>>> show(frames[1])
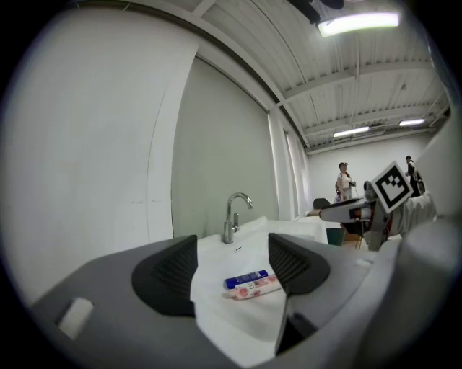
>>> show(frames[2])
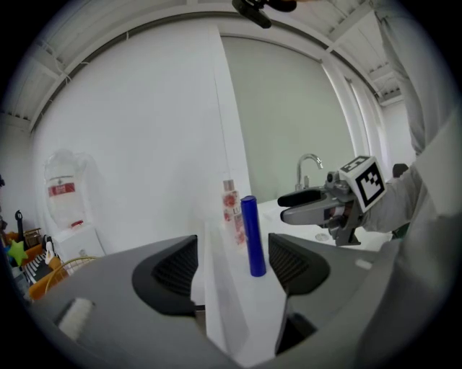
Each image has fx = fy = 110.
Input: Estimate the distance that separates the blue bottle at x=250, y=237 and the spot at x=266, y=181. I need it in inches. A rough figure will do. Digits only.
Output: 22
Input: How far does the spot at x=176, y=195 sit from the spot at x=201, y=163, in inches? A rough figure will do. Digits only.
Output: 8
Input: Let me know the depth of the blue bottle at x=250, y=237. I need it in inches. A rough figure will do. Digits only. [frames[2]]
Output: 7
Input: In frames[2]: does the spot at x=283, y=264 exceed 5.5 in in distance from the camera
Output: no
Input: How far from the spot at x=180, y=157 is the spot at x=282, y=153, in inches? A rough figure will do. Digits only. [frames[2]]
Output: 25
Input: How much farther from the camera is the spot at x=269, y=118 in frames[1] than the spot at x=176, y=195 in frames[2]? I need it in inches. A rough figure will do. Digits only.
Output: 48
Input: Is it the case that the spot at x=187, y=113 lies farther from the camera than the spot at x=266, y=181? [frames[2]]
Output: no
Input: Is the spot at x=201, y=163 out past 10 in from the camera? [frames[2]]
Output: yes
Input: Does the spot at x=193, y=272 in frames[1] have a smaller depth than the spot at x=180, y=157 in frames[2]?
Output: yes
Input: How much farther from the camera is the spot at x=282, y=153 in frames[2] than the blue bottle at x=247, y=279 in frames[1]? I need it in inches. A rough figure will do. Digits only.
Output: 14
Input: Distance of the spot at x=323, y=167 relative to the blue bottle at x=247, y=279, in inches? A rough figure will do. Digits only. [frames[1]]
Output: 174
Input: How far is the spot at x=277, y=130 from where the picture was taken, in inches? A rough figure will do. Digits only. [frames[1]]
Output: 63
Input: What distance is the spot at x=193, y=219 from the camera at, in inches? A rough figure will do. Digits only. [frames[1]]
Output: 23
